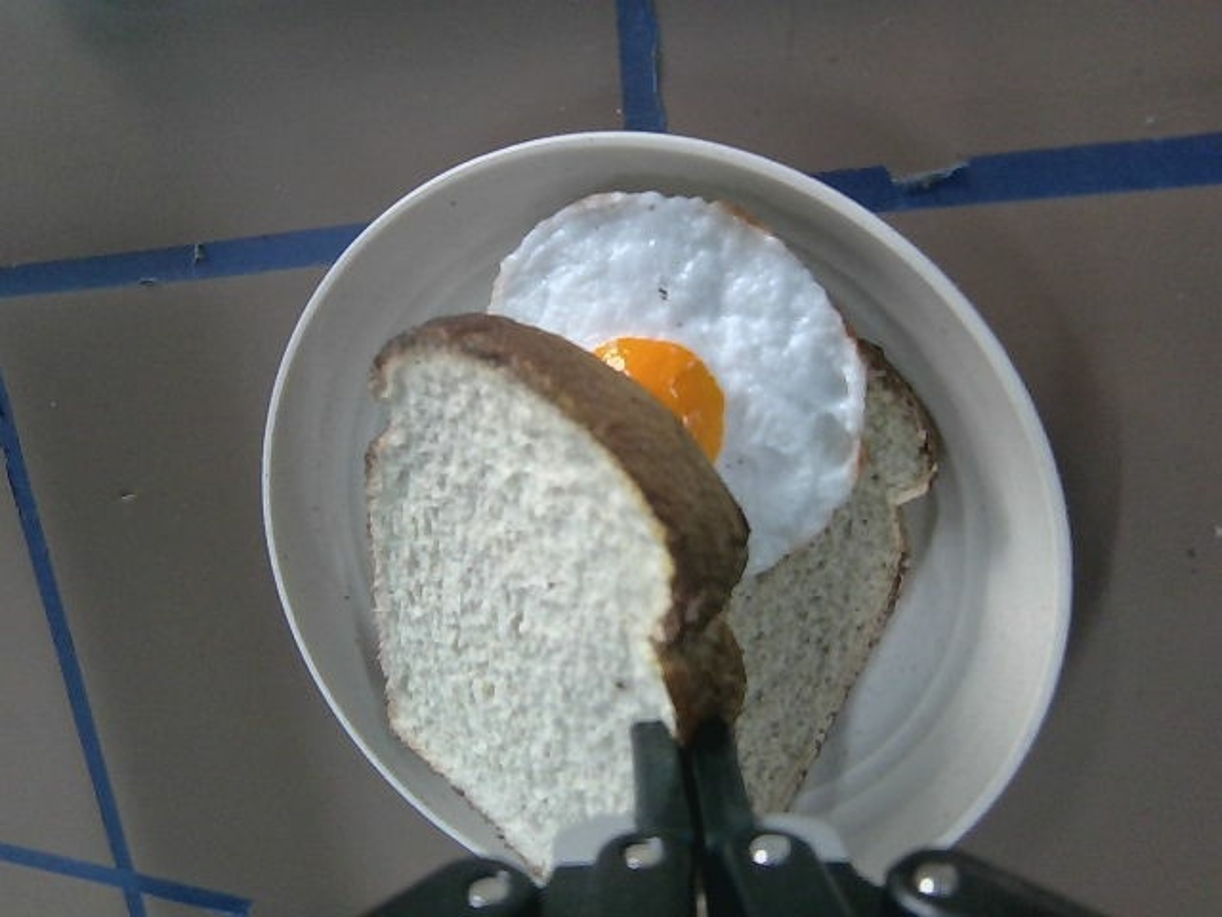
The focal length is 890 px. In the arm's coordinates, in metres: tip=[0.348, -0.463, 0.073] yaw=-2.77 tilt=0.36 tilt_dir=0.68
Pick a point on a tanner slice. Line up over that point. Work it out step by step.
Tanner slice: at (839, 612)
Spot straight below the gripper: (745, 645)
Gap right in the picture: about 0.021 m
Gap up in the picture: about 0.011 m
Picture right, in the arm's axes = (cos(yaw), sin(yaw)) = (cos(-2.77), sin(-2.77)) = (-0.932, -0.363)
Picture up, in the arm's axes = (-sin(yaw), cos(yaw)) = (0.363, -0.932)
Move = gap right * picture right + gap up * picture up = 0.021 * (-0.932, -0.363) + 0.011 * (0.363, -0.932) = (-0.016, -0.018) m
New position = tip + move = (0.348, -0.463) + (-0.016, -0.018) = (0.332, -0.481) m
Distance to move = sqrt((-0.016)^2 + (-0.018)^2) = 0.024 m
Lined up to begin with (within 0.02 m)? 0.024 >= 0.02, so no
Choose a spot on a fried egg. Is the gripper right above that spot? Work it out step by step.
Fried egg: at (705, 373)
Spot straight below the gripper: (745, 645)
Gap right in the picture: about -0.007 m
Gap up in the picture: about 0.067 m
Picture right, in the arm's axes = (cos(yaw), sin(yaw)) = (cos(-2.77), sin(-2.77)) = (-0.932, -0.363)
Picture up, in the arm's axes = (-sin(yaw), cos(yaw)) = (0.363, -0.932)
Move = gap right * picture right + gap up * picture up = -0.007 * (-0.932, -0.363) + 0.067 * (0.363, -0.932) = (0.031, -0.060) m
New position = tip + move = (0.348, -0.463) + (0.031, -0.060) = (0.379, -0.523) m
Distance to move = sqrt(0.031^2 + (-0.060)^2) = 0.068 m
Lined up (within 0.02 m)? 0.068 >= 0.02, so no
